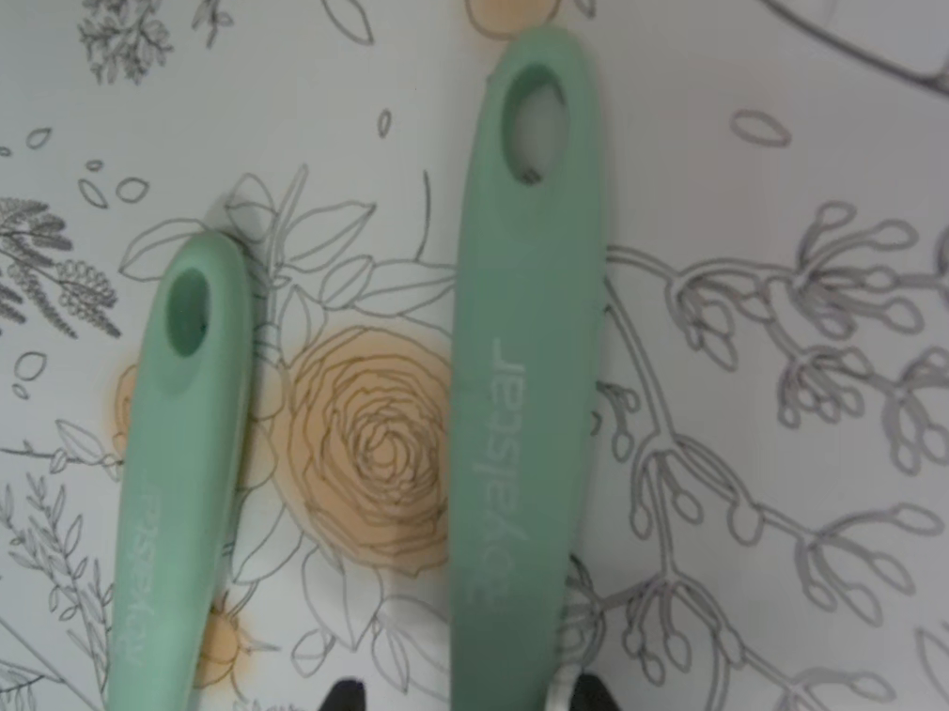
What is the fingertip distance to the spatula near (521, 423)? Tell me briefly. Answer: The separation between the fingertips and the spatula near (521, 423) measures 4.3 cm.
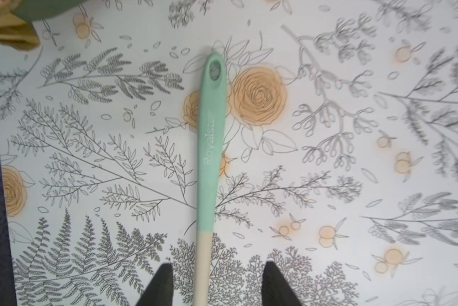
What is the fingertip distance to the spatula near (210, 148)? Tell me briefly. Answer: The separation between the fingertips and the spatula near (210, 148) measures 8.3 cm.
